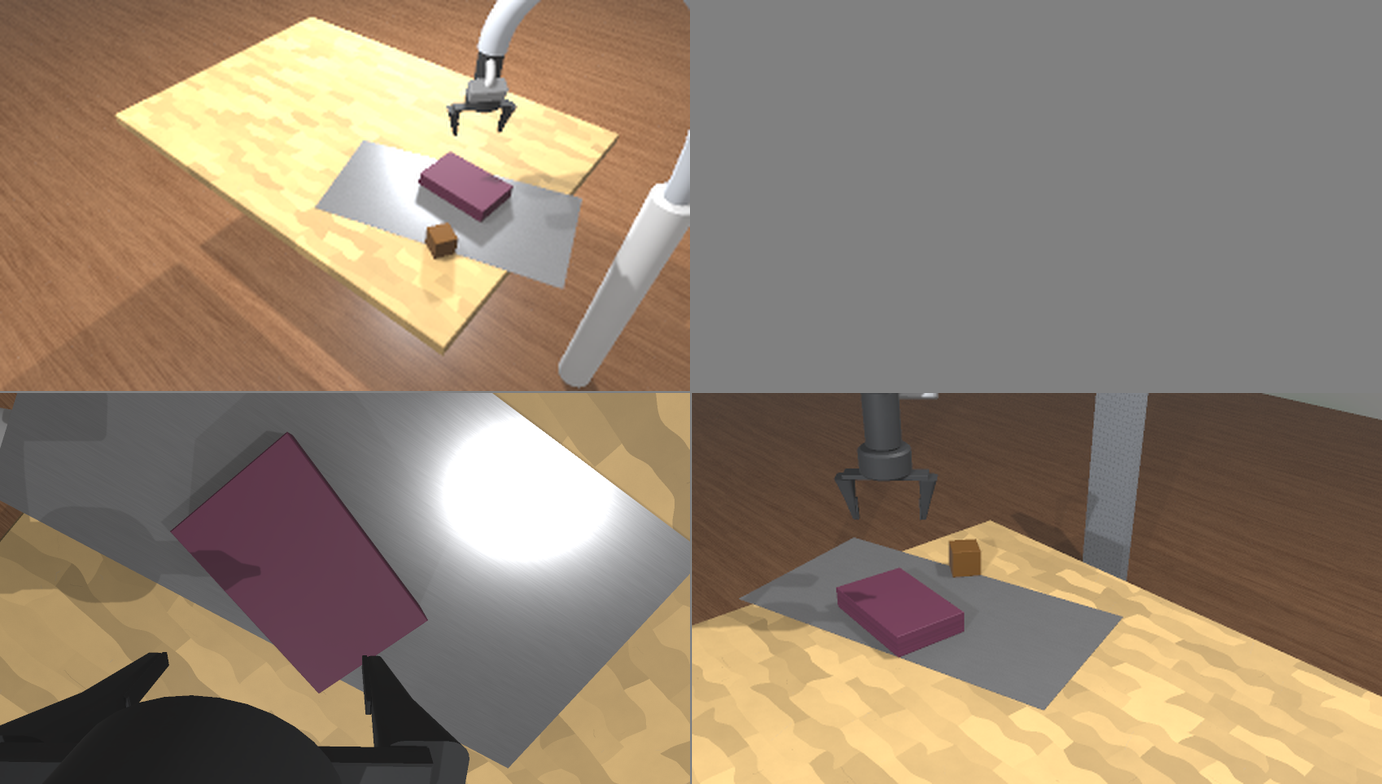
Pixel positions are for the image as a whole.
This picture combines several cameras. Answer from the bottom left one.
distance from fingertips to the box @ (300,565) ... 5 inches
